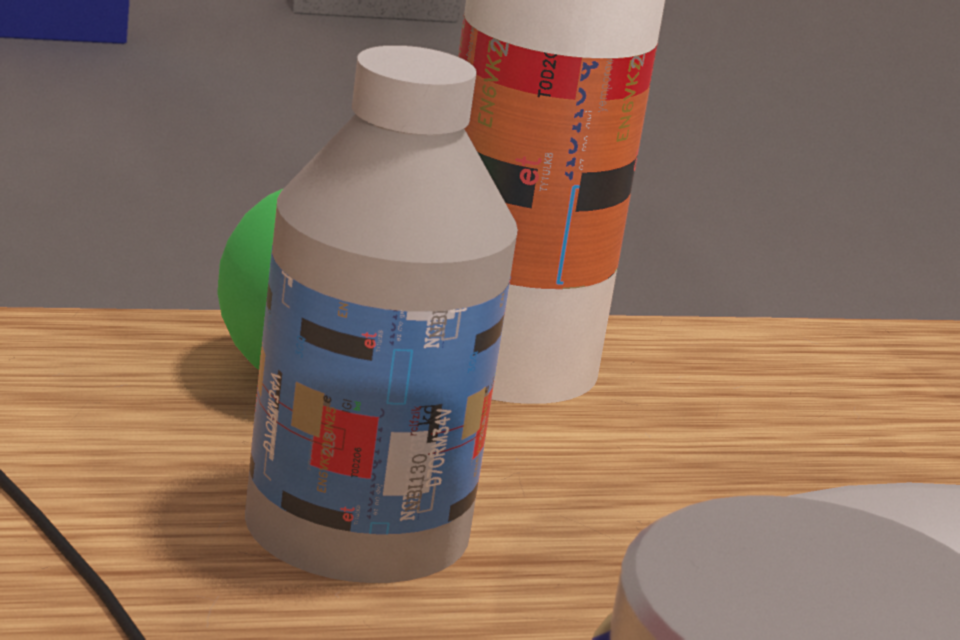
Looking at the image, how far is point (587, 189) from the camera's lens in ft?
2.053

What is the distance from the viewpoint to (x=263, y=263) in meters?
0.606

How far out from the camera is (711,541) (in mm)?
343

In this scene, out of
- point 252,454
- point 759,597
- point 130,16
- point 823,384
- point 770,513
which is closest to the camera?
point 759,597

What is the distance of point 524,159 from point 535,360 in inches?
2.64

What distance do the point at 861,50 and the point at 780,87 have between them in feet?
1.121

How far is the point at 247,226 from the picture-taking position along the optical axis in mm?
617

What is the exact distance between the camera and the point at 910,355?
2.394 feet

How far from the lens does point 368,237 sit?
506 millimetres

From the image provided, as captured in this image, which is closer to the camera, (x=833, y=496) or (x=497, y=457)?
(x=833, y=496)

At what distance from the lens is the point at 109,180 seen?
255.6 cm

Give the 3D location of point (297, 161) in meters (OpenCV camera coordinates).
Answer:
(-0.240, -0.209, 2.709)

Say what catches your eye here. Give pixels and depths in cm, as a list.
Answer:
- bottle (382,333): 51.2 cm

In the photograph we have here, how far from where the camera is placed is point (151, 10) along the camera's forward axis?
3.235m

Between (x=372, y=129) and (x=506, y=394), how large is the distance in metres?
0.159

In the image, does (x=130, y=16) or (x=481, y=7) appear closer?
(x=481, y=7)

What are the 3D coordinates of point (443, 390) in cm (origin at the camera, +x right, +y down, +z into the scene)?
(-0.9, 1.8, 52.5)

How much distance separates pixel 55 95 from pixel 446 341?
2.387 metres
